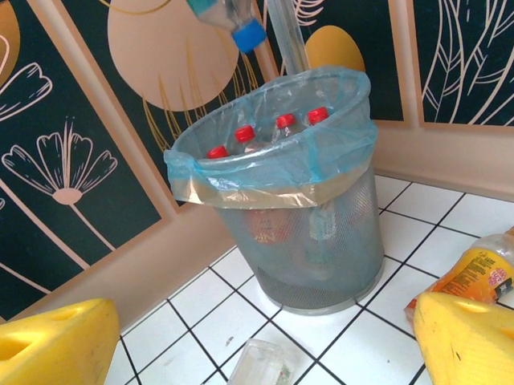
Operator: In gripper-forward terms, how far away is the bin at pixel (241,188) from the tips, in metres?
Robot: 0.220 m.
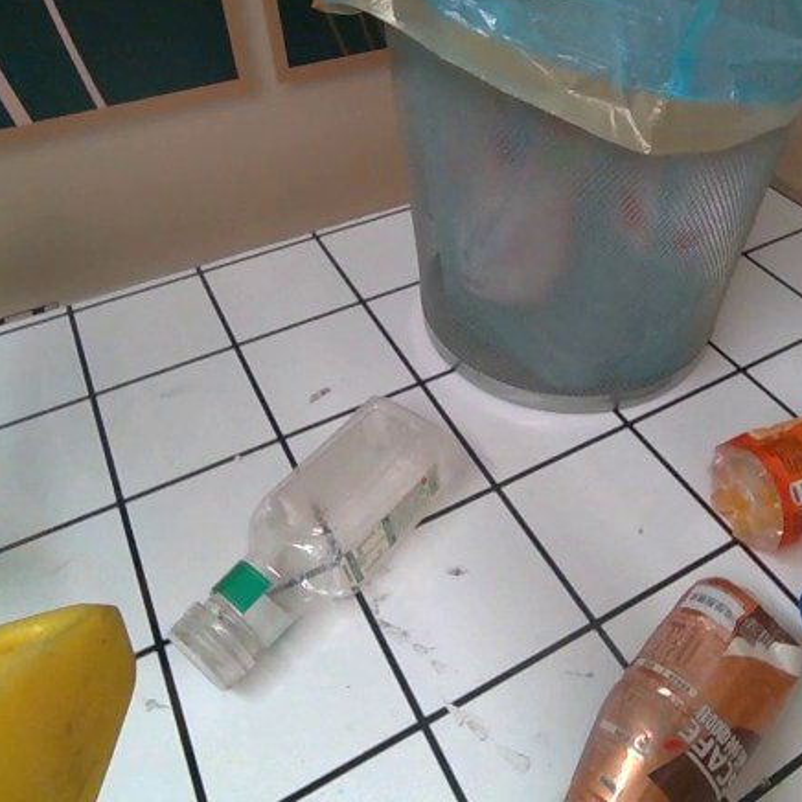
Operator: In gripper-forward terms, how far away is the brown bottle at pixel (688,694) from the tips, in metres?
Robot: 0.136 m.
